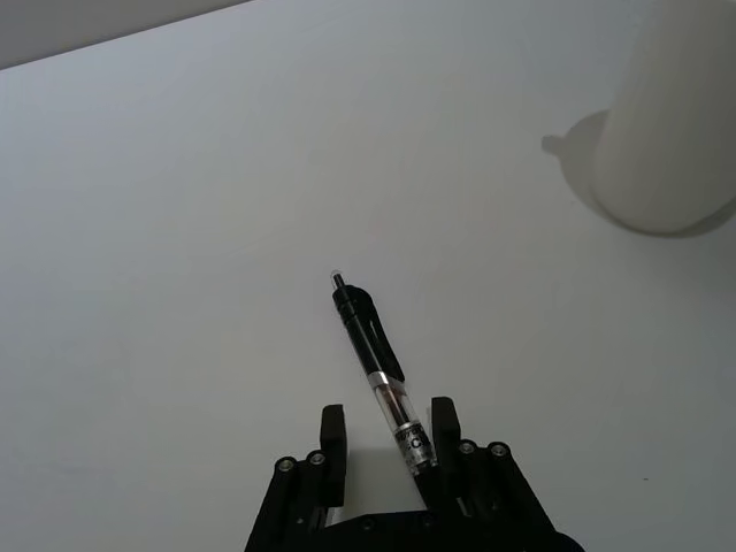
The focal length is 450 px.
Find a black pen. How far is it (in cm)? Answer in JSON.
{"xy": [353, 304], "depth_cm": 20.3}
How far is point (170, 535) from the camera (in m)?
0.171
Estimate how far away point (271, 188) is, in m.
0.252
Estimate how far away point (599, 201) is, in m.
0.235
